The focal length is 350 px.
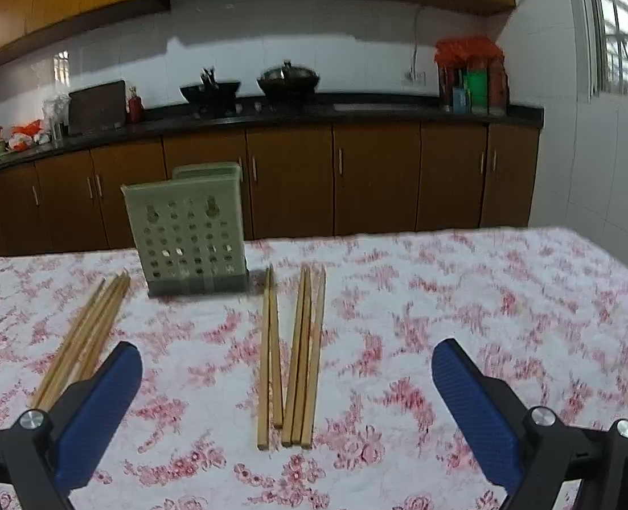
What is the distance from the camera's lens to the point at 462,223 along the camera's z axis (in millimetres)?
1698

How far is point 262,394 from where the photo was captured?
26.5 cm

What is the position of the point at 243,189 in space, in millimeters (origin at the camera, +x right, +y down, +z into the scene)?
(-311, -289, 1512)

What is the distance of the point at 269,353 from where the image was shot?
31.2 centimetres

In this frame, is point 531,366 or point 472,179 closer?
point 531,366

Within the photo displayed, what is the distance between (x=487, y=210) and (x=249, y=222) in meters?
1.223

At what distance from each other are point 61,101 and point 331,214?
1795 mm

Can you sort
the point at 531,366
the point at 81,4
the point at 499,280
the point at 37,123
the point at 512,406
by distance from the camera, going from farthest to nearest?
the point at 37,123 → the point at 81,4 → the point at 499,280 → the point at 531,366 → the point at 512,406

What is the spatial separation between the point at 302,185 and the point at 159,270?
1201 millimetres

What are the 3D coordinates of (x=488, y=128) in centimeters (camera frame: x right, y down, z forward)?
(87.4, -61.2, 149.7)

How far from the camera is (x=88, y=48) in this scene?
61.17 inches

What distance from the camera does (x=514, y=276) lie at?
1.421ft

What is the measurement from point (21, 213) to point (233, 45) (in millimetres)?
1518

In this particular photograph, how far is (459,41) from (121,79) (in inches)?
80.55

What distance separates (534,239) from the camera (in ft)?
1.825

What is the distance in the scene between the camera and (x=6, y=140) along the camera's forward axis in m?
1.623

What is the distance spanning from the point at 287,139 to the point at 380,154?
42.3 centimetres

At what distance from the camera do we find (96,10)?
1.218 metres

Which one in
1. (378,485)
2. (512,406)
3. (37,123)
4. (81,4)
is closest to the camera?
(512,406)

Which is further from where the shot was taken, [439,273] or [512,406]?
[439,273]

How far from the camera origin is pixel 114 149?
134.8cm

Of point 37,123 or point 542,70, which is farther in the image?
point 37,123

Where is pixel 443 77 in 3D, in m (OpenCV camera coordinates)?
(0.794, -1.051, 1.799)
